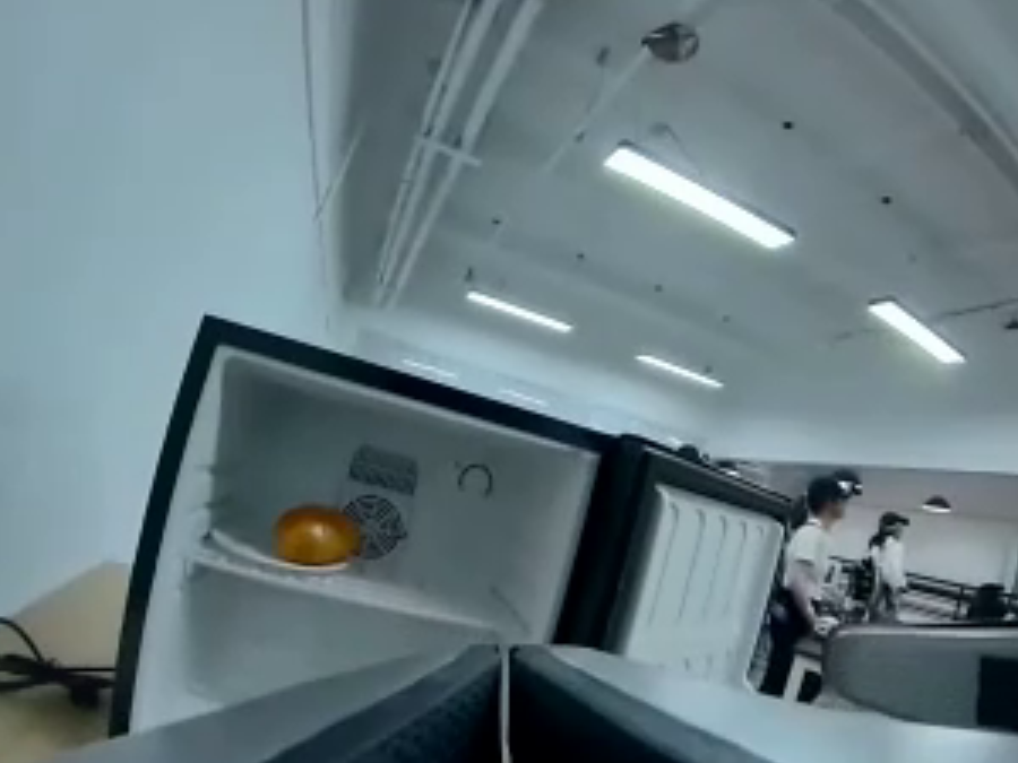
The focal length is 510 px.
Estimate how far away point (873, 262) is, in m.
3.414
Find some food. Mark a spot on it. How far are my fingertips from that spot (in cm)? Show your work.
Where the fingertips would meet: pixel (523, 632), depth ≈ 11.0 cm
Food: pixel (313, 537), depth ≈ 48.5 cm
Ahead = object depth − fingertip depth = 48.5 − 11.0 = 37.5 cm
Right of the fingertips ≈ -18.2 cm
Down from the fingertips ≈ 8.7 cm
Total distance = √(ahead² + right² + down²) = √(37.5² + (-18.2)² + 8.7²) = 42.6 cm
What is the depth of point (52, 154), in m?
0.435
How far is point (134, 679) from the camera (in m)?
0.362
